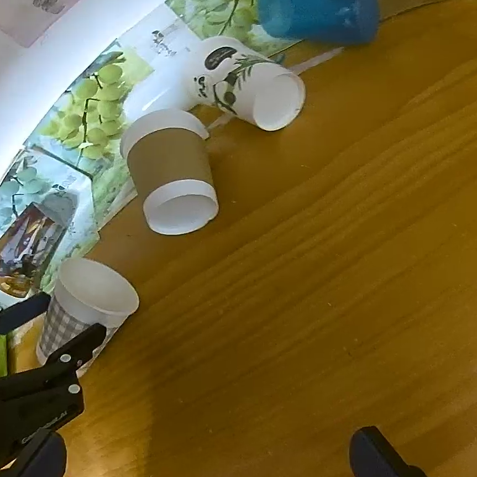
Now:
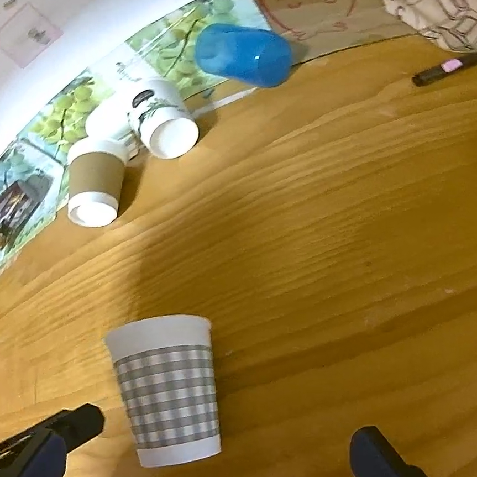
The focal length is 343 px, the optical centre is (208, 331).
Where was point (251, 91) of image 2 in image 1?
[339, 51]
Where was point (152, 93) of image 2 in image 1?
[232, 49]
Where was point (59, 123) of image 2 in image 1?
[80, 119]
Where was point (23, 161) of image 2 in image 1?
[36, 177]
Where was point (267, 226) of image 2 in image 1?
[461, 200]
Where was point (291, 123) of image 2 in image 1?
[417, 80]
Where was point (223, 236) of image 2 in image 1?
[408, 218]
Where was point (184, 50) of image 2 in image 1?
[234, 14]
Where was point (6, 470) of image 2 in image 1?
on the gripper
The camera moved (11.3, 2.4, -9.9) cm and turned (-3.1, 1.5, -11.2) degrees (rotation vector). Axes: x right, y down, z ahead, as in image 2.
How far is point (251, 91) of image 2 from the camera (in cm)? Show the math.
Match in image 1: (339, 51)
Lens distortion: too large to triangulate
Estimated depth ≈ 29.9 cm
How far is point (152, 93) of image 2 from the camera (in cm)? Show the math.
Match in image 1: (232, 49)
Lens distortion: too large to triangulate
Estimated depth ≈ 28.3 cm
